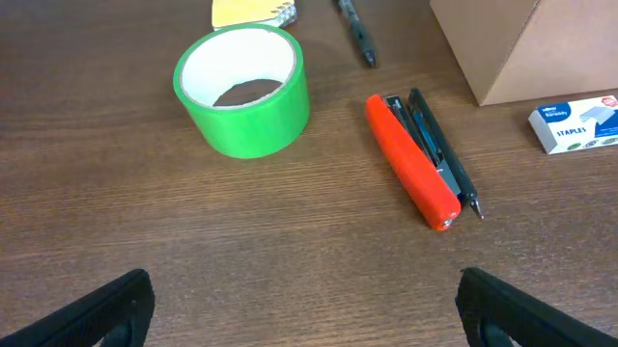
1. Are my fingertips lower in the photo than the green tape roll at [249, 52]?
yes
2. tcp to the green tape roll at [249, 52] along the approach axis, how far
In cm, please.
19.3 centimeters
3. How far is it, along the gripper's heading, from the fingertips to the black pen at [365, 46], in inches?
8.7 inches
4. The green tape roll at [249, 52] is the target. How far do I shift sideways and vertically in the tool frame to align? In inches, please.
1.9 inches left, 2.0 inches up
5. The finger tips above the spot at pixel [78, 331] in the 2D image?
yes
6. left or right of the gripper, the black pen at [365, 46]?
right
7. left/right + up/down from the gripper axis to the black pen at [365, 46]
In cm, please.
4.8 centimeters right, 5.3 centimeters up
